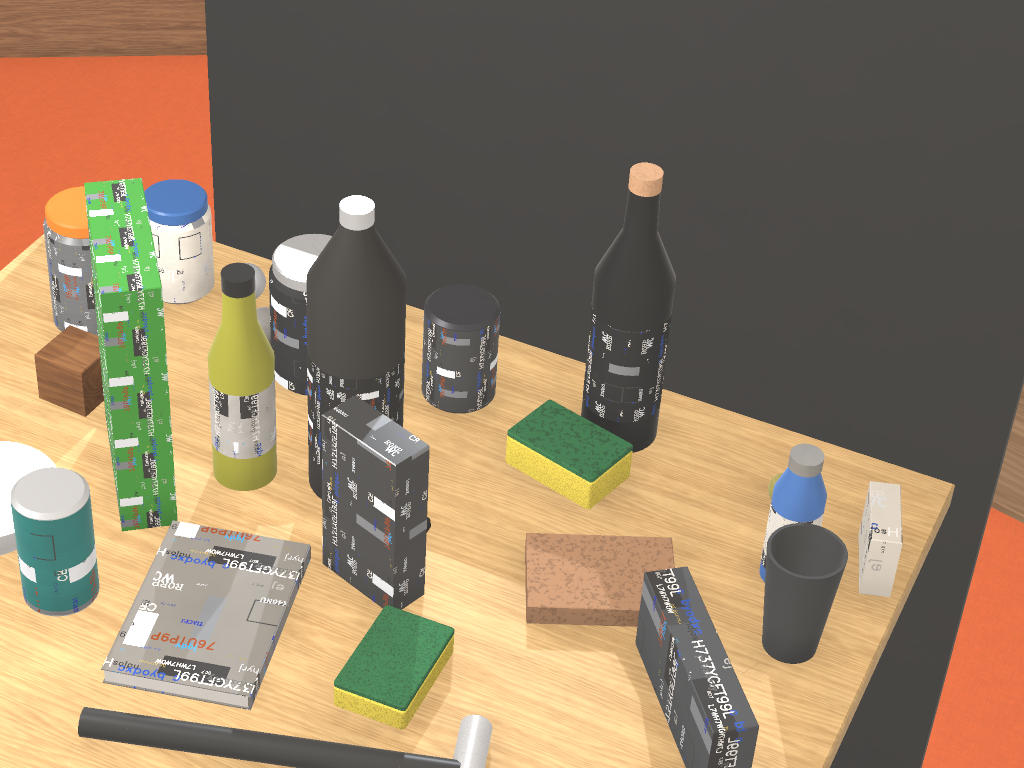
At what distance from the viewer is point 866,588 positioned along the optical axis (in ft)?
6.165

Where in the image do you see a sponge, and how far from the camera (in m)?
[569,454], 1.951 m

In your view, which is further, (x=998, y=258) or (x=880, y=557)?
(x=998, y=258)

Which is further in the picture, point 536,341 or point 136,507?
point 536,341

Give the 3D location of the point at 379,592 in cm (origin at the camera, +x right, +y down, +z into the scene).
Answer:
(-11.7, 18.3, 182.9)

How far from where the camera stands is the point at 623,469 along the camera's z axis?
1.972 m

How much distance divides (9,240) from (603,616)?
2.294m

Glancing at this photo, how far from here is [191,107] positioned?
422.5cm

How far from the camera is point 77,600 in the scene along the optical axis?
180.1 cm

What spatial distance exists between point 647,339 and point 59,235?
23.14 inches

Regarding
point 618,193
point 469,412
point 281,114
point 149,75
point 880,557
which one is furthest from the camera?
point 149,75

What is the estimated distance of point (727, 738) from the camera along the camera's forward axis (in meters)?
1.637

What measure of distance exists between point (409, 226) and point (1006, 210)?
730 millimetres

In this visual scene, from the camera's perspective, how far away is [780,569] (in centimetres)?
174.2

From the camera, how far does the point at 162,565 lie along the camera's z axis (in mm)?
1842

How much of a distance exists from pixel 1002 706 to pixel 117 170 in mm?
1987

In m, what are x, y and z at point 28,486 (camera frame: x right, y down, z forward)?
(-0.409, 0.087, 1.758)

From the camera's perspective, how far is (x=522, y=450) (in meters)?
1.971

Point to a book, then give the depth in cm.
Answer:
[208,615], 179.7 cm
